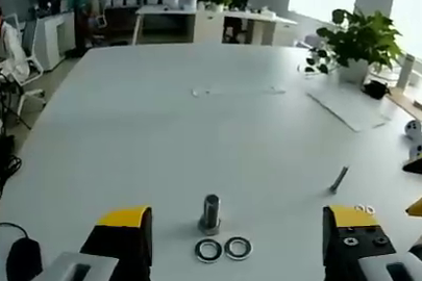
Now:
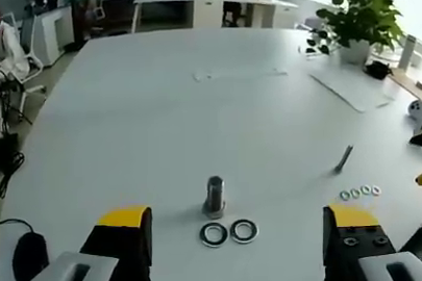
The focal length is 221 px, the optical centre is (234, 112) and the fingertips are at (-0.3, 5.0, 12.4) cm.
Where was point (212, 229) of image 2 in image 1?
[207, 245]
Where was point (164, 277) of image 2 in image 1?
out of view
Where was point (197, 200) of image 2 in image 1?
[193, 216]
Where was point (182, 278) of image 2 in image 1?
out of view
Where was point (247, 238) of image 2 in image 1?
[241, 255]
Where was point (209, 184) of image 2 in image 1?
[206, 202]
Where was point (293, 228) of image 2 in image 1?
[287, 245]
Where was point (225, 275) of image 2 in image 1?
out of view
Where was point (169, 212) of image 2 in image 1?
[166, 226]
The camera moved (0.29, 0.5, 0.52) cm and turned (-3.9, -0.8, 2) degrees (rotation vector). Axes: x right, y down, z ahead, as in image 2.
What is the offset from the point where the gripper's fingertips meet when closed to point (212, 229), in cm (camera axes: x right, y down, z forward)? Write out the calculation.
Match in image 1: (207, 245)
Lens distortion: too large to triangulate
Depth: about 25.9 cm
Right of the camera: about -2.9 cm
Down from the camera: about 15.2 cm
Offset = (right, down, depth) - fingertips = (-2.9, 15.2, 25.9) - (-0.3, 5.0, 12.4) = (-2.6, 10.2, 13.5) cm
Is that point where the fingertips would close? no
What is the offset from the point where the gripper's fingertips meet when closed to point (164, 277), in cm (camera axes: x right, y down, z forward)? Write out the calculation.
Match in image 1: out of view, so can't triangulate
Depth: about 19.5 cm
Right of the camera: about -8.2 cm
Down from the camera: about 19.3 cm
Offset = (right, down, depth) - fingertips = (-8.2, 19.3, 19.5) - (-0.3, 5.0, 12.4) = (-7.9, 14.3, 7.1) cm
Is that point where the fingertips would close? no
